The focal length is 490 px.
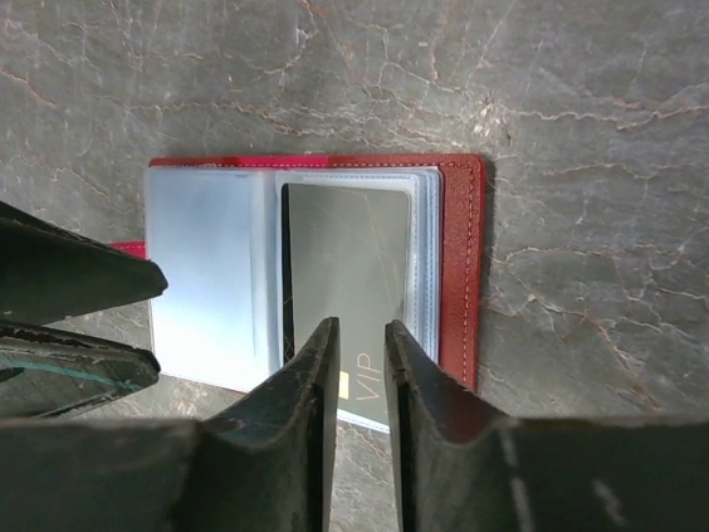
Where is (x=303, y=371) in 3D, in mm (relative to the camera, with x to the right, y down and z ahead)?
(-10, 21, 100)

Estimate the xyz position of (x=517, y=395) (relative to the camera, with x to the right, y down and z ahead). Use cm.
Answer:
(5.5, 4.4, 16.4)

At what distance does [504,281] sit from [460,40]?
78 mm

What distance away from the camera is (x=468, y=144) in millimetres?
159

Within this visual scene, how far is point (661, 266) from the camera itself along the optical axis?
0.447ft

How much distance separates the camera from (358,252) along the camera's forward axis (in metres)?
0.176

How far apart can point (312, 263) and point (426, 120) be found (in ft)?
0.217

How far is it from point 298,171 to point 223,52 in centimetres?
6.6

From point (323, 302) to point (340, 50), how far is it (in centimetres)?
9.2

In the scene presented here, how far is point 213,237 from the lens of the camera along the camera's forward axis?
213 millimetres

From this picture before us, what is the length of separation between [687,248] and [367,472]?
144 millimetres

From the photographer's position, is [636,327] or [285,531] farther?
[636,327]

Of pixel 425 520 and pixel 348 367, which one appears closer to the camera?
pixel 425 520

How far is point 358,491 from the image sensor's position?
207 millimetres

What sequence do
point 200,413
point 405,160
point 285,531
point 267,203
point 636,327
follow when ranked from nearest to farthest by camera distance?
point 285,531
point 636,327
point 405,160
point 267,203
point 200,413

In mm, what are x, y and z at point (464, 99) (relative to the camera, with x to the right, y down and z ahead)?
(35, -53, 158)

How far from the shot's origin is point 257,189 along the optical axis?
0.197 m

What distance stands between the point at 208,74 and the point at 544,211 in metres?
0.152

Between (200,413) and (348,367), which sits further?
(200,413)

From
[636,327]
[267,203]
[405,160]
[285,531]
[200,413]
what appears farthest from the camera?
[200,413]

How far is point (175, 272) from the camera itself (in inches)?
8.97

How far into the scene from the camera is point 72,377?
5.65 inches

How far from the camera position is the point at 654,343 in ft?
0.460
